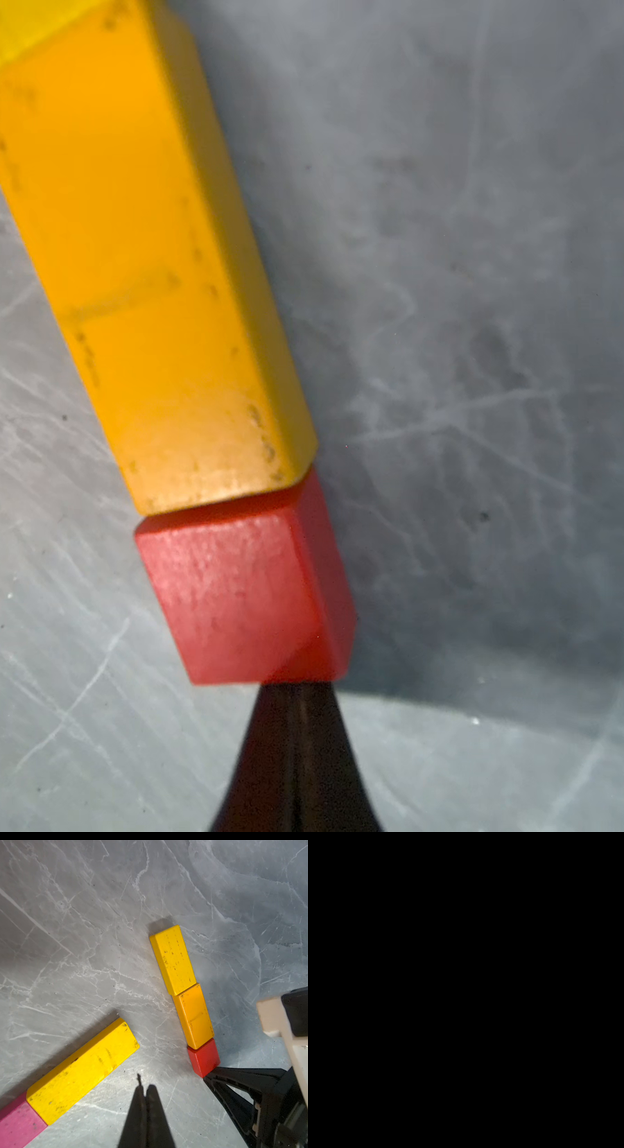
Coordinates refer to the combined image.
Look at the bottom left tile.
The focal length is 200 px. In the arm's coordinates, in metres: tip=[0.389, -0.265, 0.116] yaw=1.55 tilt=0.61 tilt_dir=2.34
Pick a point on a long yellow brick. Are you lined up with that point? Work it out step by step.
Long yellow brick: pixel (83, 1073)
Going straight down, the gripper lands at: (102, 1041)
Error right in the picture ≈ -0.016 m
Error up in the picture ≈ -0.023 m
Picture right, in the arm's axes = (cos(yaw), sin(yaw)) = (cos(1.55), sin(1.55)) = (0.021, 1.000)
Picture up, in the arm's axes = (-sin(yaw), cos(yaw)) = (-1.000, 0.021)
Move = error right × picture right + error up × picture up = -0.016 × (0.021, 1.000) + (-0.023) × (-1.000, 0.021) = (0.023, -0.016) m
Goal = tip + move = (0.389, -0.265) + (0.023, -0.016) = (0.412, -0.281) m
Distance to move = √(0.023² + (-0.016)²) = 0.028 m
Lined up (within 0.02 m)? 0.028 ≥ 0.02, so no
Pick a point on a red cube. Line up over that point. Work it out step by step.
Red cube: pixel (204, 1060)
Going straight down, the gripper lands at: (102, 1041)
Error right in the picture ≈ 0.113 m
Error up in the picture ≈ -0.037 m
Picture right, in the arm's axes = (cos(yaw), sin(yaw)) = (cos(1.55), sin(1.55)) = (0.021, 1.000)
Picture up, in the arm's axes = (-sin(yaw), cos(yaw)) = (-1.000, 0.021)
Move = error right × picture right + error up × picture up = 0.113 × (0.021, 1.000) + (-0.037) × (-1.000, 0.021) = (0.039, 0.112) m
Goal = tip + move = (0.389, -0.265) + (0.039, 0.112) = (0.428, -0.153) m
Distance to move = √(0.039² + 0.112²) = 0.119 m
Lined up before the move (within 0.02 m)? 0.119 ≥ 0.02, so no
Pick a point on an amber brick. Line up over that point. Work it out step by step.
Amber brick: pixel (196, 1016)
Going straight down, the gripper lands at: (102, 1041)
Error right in the picture ≈ 0.098 m
Error up in the picture ≈ 0.011 m
Picture right, in the arm's axes = (cos(yaw), sin(yaw)) = (cos(1.55), sin(1.55)) = (0.021, 1.000)
Picture up, in the arm's axes = (-sin(yaw), cos(yaw)) = (-1.000, 0.021)
Move = error right × picture right + error up × picture up = 0.098 × (0.021, 1.000) + 0.011 × (-1.000, 0.021) = (-0.009, 0.098) m
Goal = tip + move = (0.389, -0.265) + (-0.009, 0.098) = (0.380, -0.167) m
Distance to move = √((-0.009)² + 0.098²) = 0.098 m
Lined up before the move (within 0.02 m)? 0.098 ≥ 0.02, so no
